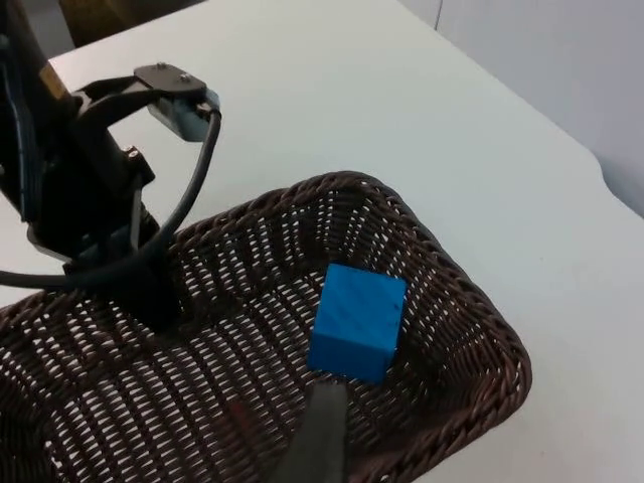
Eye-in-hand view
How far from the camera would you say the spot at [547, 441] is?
505 mm.

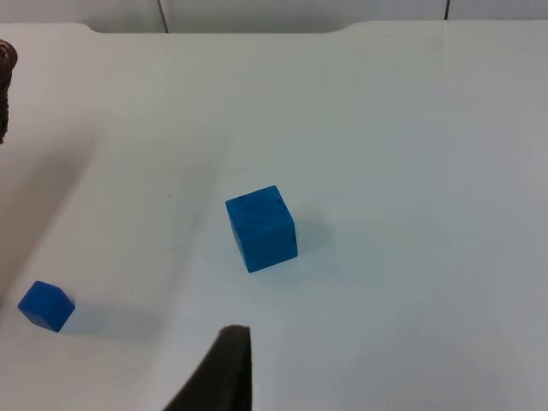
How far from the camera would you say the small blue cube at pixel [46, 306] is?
437 mm.

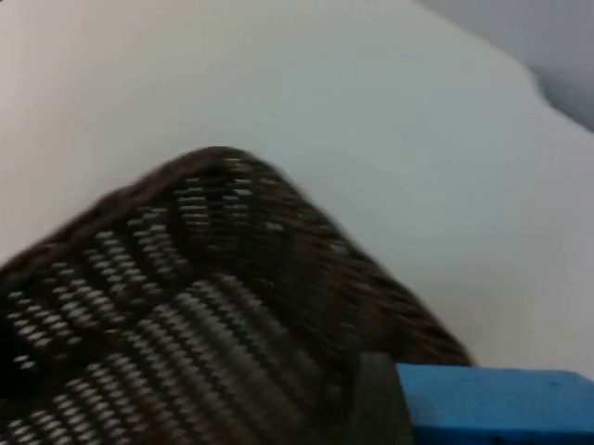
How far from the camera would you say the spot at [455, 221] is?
466 mm.

